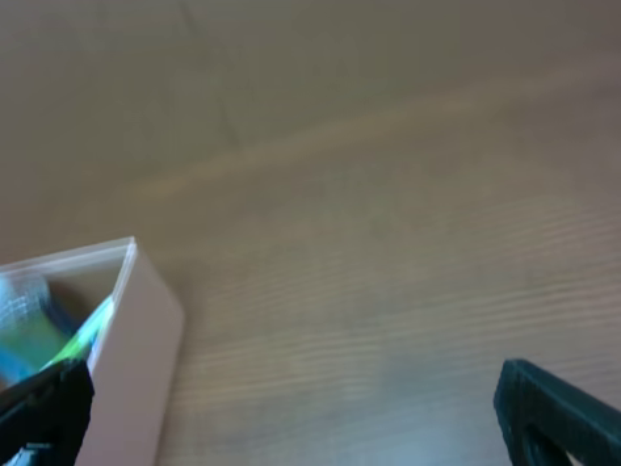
(1) Where's the bottle relative to the claw, left or right?
Solution: Left.
(2) What's the approach distance from the fingertips to the bottle?
Solution: 20.3 cm.
